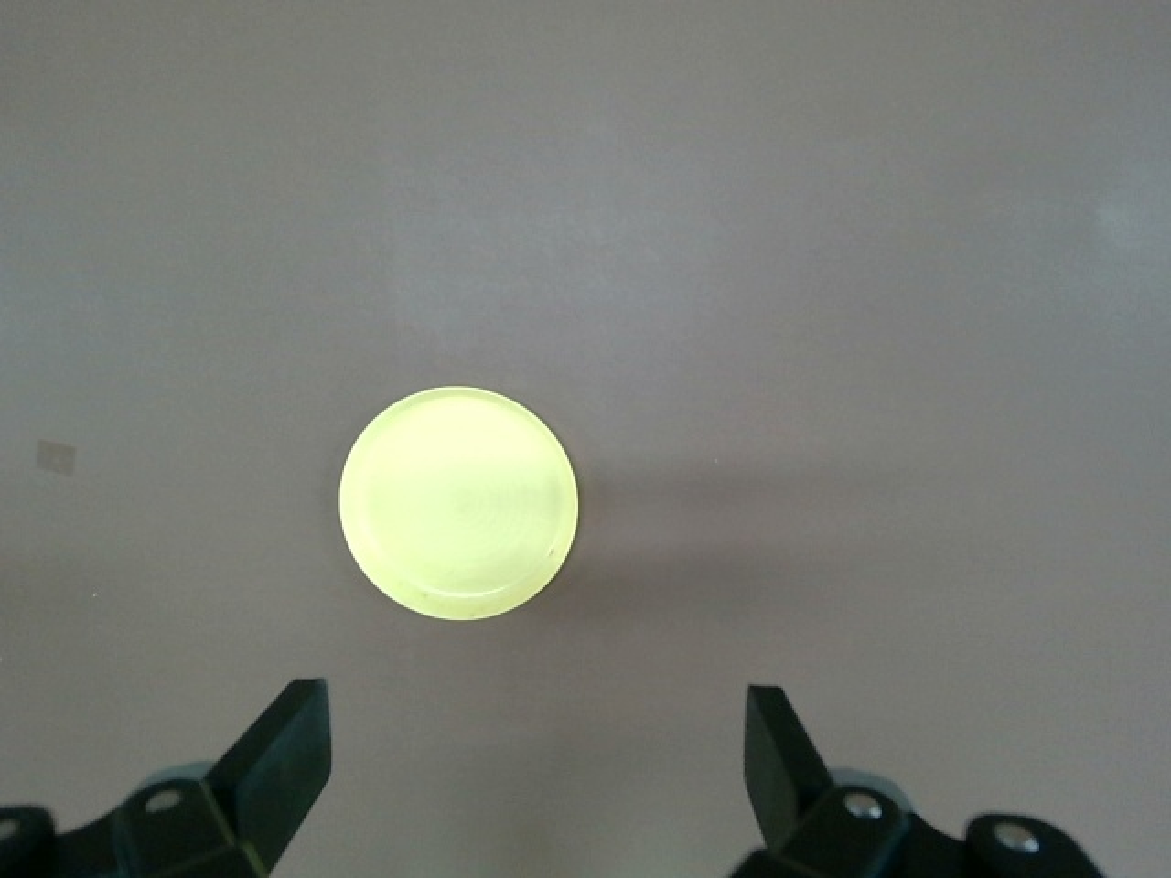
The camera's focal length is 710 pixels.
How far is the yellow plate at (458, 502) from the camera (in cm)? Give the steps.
Real size ~ 18.7 cm
Edge pixels: (341, 503), (577, 503)
Size in pixels = 577 - 341 = 236 px
Distance from the camera = focal length * real size / size in pixels = 710 * 18.7 / 236 = 56.3 cm
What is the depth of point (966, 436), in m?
0.563
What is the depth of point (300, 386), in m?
0.556
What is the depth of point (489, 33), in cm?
52.1
